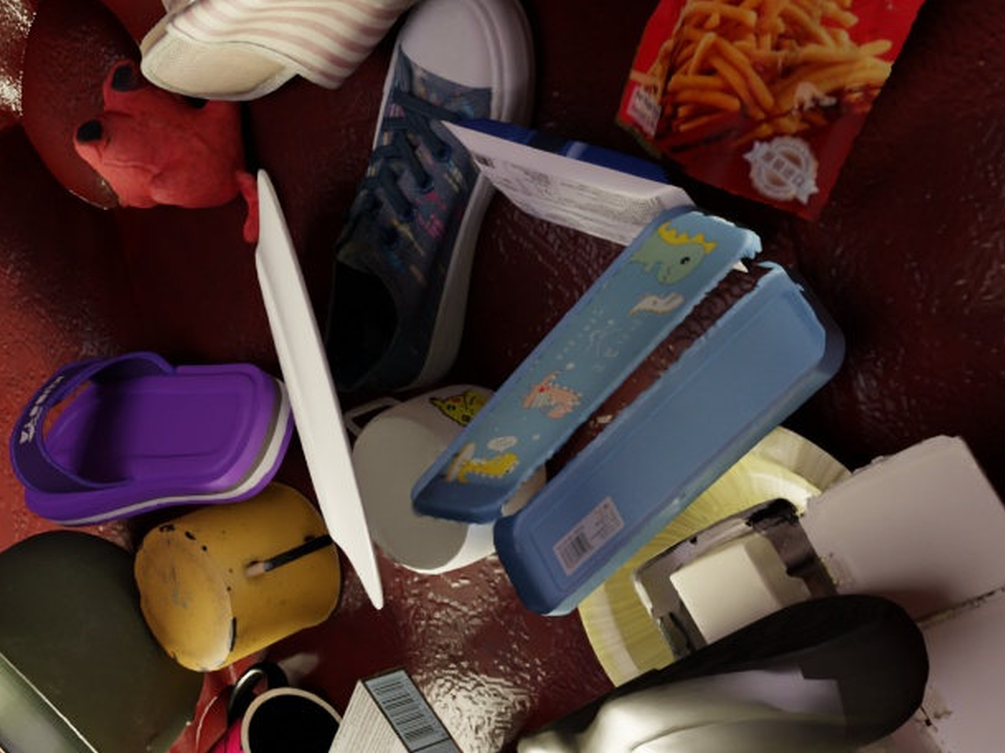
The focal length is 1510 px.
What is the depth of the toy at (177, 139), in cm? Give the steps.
Edges: (72, 139), (258, 218)
True size across the view ≈ 12.5 cm
Size in pixels = √((258 − 72)² + (218 − 139)²) = 202 px
Distance = focal length × true size / size in pixels = 1510 × 12.5 / 202 = 93.4 cm
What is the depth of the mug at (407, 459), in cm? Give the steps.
Edges: (373, 539), (542, 468)
True size across the view ≈ 10.0 cm
Size in pixels = √((542 − 373)² + (539 − 468)²) = 183 px
Distance = focal length × true size / size in pixels = 1510 × 10.0 / 183 = 82.5 cm
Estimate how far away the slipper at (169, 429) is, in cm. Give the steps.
Edges: (9, 455), (289, 409)
True size across the view ≈ 18.4 cm
Size in pixels = √((289 − 9)² + (455 − 409)²) = 284 px
Distance = focal length × true size / size in pixels = 1510 × 18.4 / 284 = 97.8 cm
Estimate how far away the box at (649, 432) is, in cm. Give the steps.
Edges: (786, 271), (499, 559)
True size across the view ≈ 18.5 cm
Size in pixels = √((786 − 499)² + (559 − 271)²) = 407 px
Distance = focal length × true size / size in pixels = 1510 × 18.5 / 407 = 68.6 cm
